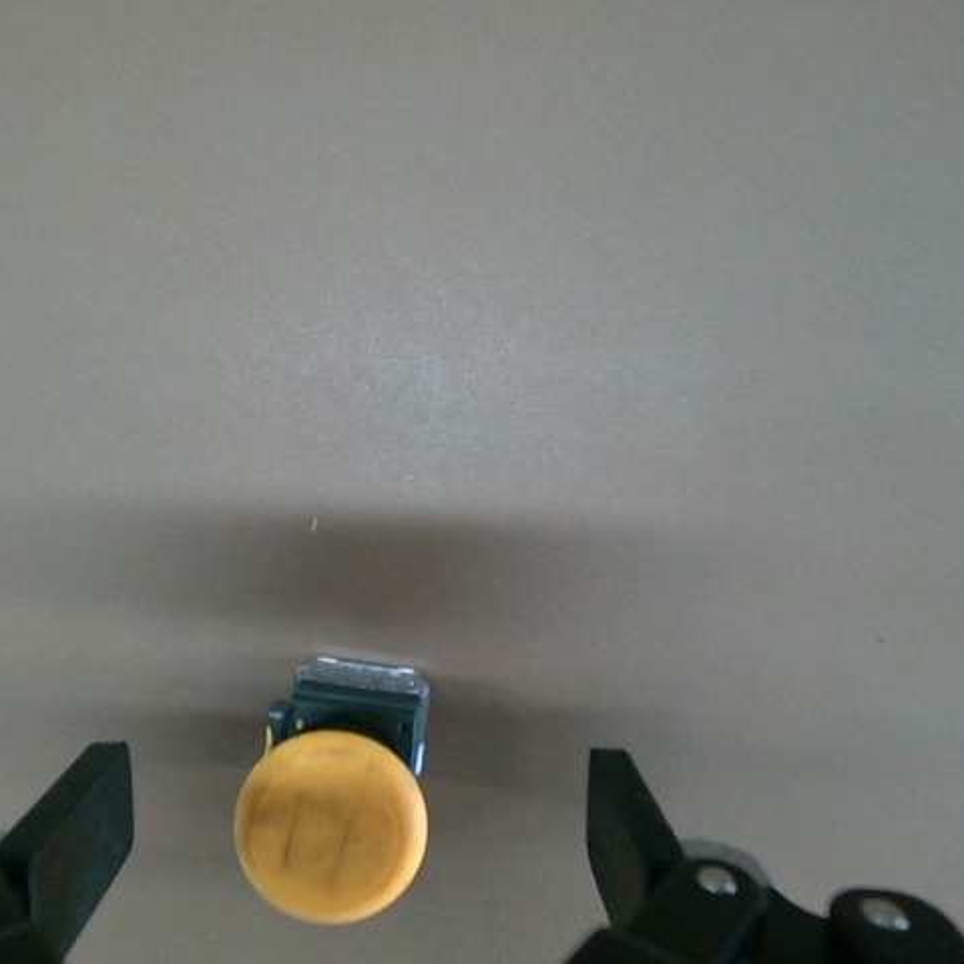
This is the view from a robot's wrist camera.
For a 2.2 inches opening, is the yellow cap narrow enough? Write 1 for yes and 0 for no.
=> 1
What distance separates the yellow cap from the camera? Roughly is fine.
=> ~6 inches
